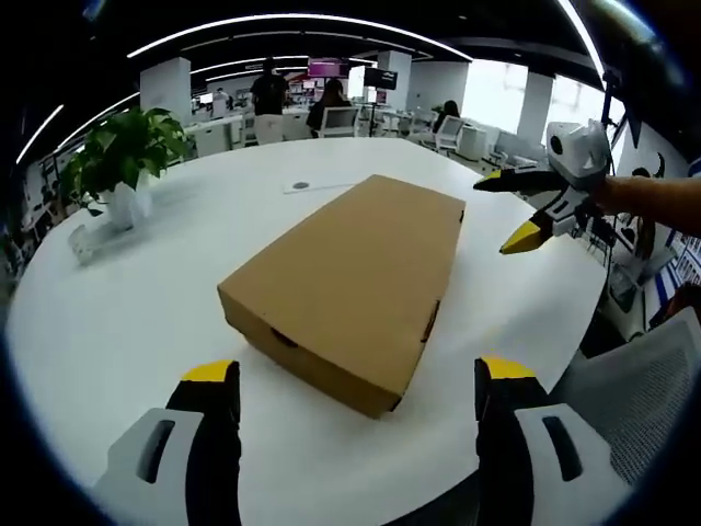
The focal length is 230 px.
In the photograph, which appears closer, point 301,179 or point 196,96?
point 301,179

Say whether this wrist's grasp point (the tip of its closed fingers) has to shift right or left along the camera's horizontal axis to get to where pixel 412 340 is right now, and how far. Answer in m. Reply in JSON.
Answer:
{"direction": "right", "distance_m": 0.037}

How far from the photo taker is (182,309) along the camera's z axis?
23.4 centimetres

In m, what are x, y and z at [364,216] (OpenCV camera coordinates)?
(0.006, -0.049, 0.250)

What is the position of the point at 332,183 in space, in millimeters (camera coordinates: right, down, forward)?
(-64, -191, 546)

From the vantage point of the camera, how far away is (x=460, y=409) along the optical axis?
176 millimetres

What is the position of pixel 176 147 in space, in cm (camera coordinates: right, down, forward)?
(-45.5, -28.5, 39.2)

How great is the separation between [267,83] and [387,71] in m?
2.110

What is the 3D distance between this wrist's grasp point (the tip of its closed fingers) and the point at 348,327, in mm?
22

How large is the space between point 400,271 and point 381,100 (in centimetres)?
417.2

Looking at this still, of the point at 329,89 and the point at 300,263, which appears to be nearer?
the point at 300,263

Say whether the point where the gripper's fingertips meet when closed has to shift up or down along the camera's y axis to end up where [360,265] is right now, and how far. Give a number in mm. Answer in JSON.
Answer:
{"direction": "up", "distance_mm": 47}

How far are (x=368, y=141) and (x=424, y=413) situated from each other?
1.063 metres

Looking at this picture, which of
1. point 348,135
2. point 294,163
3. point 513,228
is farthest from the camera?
point 348,135

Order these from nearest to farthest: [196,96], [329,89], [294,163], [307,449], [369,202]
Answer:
[307,449] → [369,202] → [294,163] → [329,89] → [196,96]

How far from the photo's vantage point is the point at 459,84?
4160 millimetres

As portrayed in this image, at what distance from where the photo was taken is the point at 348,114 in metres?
2.297

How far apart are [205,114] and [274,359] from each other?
18.028 ft

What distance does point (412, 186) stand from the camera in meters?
0.329

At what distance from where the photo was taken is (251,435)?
144mm

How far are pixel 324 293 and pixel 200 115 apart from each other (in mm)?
5500

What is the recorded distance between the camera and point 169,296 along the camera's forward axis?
0.803 feet

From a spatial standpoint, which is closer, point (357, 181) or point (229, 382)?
point (229, 382)

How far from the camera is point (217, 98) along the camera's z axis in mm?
3499

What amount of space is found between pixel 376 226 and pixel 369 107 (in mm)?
4233

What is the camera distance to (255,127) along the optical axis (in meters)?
2.242

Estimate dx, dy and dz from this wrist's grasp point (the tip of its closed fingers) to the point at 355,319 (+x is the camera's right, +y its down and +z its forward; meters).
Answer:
(0.001, -0.012, 0.025)
